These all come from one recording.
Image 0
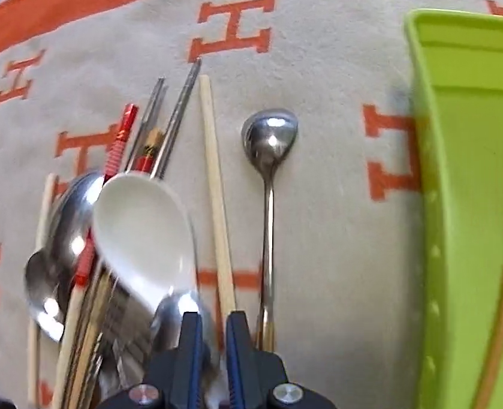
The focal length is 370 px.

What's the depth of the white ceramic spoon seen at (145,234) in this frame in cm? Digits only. 14.8
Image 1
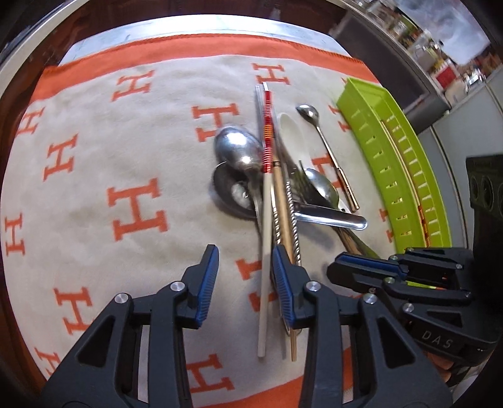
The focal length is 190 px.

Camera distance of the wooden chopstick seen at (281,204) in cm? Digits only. 14.4
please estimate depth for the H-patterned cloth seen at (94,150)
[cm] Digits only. 13.3
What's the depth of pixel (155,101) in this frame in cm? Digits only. 16.2
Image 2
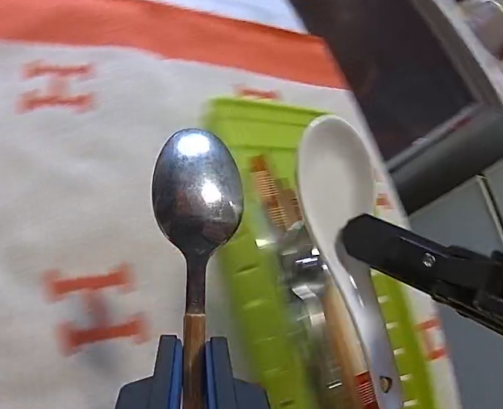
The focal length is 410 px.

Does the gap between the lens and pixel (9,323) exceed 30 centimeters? nope
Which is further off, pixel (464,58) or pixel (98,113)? pixel (464,58)
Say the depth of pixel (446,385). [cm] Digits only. 31.2
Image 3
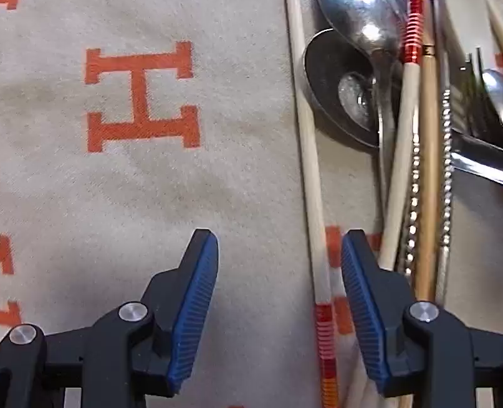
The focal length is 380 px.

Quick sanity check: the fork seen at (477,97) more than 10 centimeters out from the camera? yep
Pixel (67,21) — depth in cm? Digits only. 13.8
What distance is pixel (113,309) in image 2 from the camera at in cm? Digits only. 20.0
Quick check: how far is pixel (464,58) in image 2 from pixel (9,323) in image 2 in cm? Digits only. 72.6
